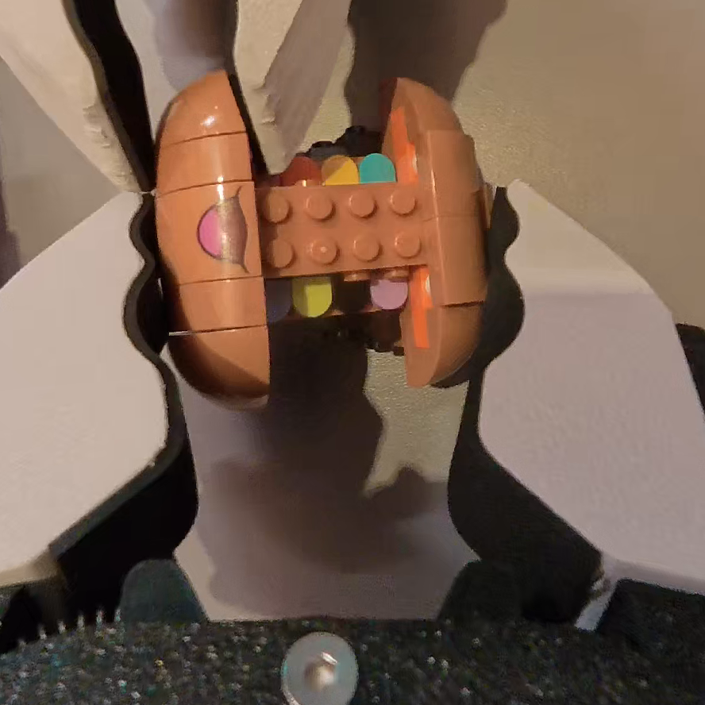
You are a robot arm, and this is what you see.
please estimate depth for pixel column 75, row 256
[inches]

I'd estimate 4.0 in.

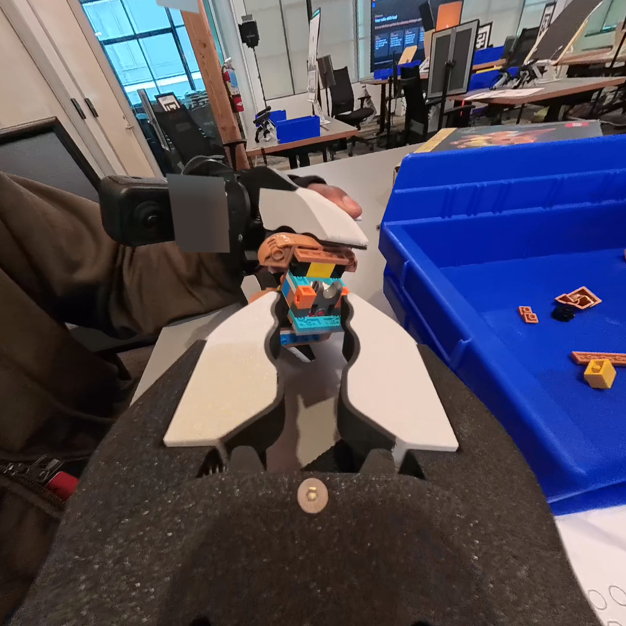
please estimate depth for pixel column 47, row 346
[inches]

I'd estimate 11.1 in.

